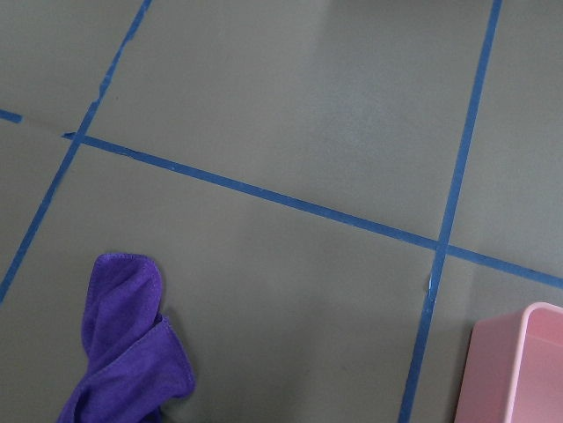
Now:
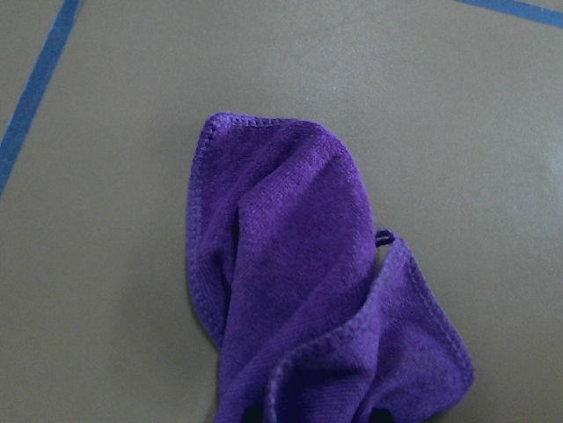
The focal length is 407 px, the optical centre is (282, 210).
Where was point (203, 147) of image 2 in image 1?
[95, 269]
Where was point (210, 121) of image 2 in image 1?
[99, 258]
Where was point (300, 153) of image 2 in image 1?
[133, 277]
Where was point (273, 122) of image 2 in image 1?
[132, 256]
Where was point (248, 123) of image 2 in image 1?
[120, 257]
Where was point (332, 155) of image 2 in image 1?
[147, 279]
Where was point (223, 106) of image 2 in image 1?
[112, 246]
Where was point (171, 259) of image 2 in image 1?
[78, 319]
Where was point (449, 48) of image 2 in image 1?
[230, 219]
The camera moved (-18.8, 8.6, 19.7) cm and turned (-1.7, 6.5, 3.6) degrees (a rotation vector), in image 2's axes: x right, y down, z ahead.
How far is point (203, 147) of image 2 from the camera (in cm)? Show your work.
Same point in image 1: (95, 269)
Lens distortion: small
With the camera's turn undone = (95, 269) rotated by (1.7, -6.5, -3.6) degrees = (41, 274)
Parallax in x = 41 - 203 = -162 px
Pixels from centre = 41 - 282 = -241 px
Depth = (focal length · move right - pixels from centre · move ahead) / parallax = (407 · (-18.8) - (-241) · 19.7) / (-162) = (-7651.6 - (-4747.7)) / (-162) = -2903.9 / (-162) = 17.9 cm
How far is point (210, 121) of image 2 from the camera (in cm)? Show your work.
Same point in image 1: (99, 258)
Lens distortion: small
With the camera's turn undone = (99, 258) rotated by (1.7, -6.5, -3.6) degrees = (44, 262)
Parallax in x = 44 - 210 = -166 px
Pixels from centre = 44 - 282 = -238 px
Depth = (focal length · move right - pixels from centre · move ahead) / parallax = (407 · (-18.8) - (-238) · 19.7) / (-166) = (-7651.6 - (-4688.6)) / (-166) = -2963 / (-166) = 17.8 cm
